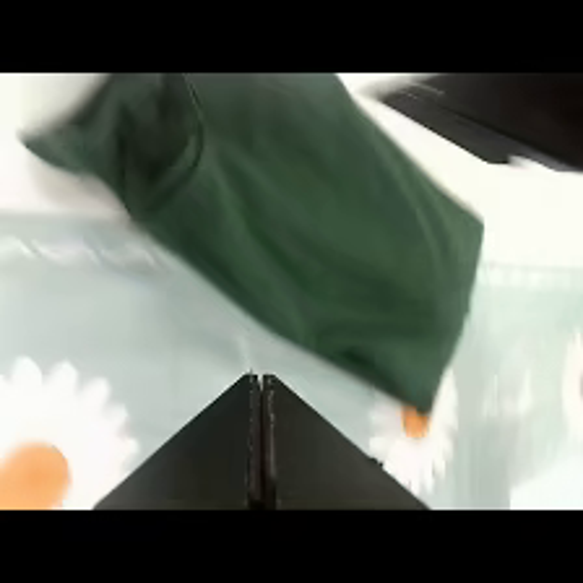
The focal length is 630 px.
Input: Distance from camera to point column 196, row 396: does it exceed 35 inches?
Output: no
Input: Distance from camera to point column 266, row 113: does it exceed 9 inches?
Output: yes
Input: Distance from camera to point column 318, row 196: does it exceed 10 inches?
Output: yes
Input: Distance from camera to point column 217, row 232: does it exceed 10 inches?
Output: yes
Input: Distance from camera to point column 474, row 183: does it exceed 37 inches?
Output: no
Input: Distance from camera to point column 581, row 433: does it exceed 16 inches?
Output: yes
